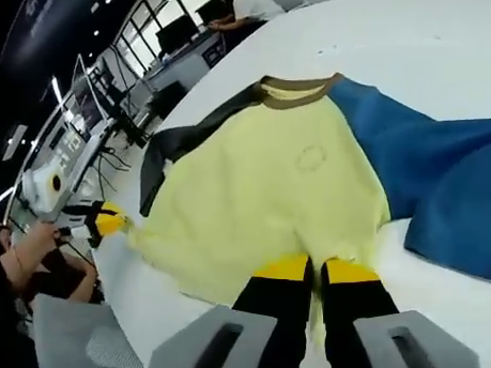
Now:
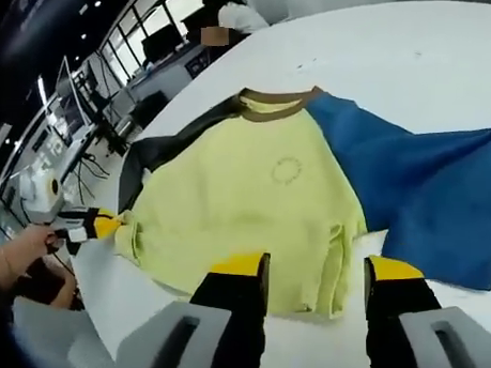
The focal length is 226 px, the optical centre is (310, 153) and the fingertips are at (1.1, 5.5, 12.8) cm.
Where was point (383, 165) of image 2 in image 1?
[408, 152]
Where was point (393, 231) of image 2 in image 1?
[416, 220]
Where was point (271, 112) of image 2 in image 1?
[293, 99]
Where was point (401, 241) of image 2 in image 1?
[424, 229]
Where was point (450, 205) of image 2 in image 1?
[472, 194]
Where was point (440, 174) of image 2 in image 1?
[463, 162]
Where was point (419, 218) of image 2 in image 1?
[442, 207]
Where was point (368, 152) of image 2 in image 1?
[392, 139]
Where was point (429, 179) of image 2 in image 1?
[453, 167]
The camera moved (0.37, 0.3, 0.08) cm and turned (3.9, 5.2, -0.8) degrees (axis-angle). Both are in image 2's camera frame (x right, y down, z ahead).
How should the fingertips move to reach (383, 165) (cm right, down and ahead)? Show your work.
In image 1: (408, 152)
Lens distortion: small
Without the rotation = (408, 152) rotated by (-3.9, -5.2, 0.8) degrees = (385, 168)
Shift in y = 168 - 165 = 3 px, too small to triangulate
Depth ≈ 18.5 cm
Right of the camera ≈ 6.2 cm
Down from the camera ≈ 1.0 cm
Offset = (right, down, depth) - fingertips = (6.2, 1.0, 18.5) - (1.1, 5.5, 12.8) = (5.1, -4.5, 5.7) cm
Between the fingers? no
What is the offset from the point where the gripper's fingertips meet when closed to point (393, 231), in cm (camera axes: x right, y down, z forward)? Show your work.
In image 1: (416, 220)
Lens distortion: too large to triangulate
Depth ≈ 14.7 cm
Right of the camera ≈ 5.9 cm
Down from the camera ≈ 5.6 cm
Offset = (right, down, depth) - fingertips = (5.9, 5.6, 14.7) - (1.1, 5.5, 12.8) = (4.8, 0.1, 1.9) cm
Between the fingers? no
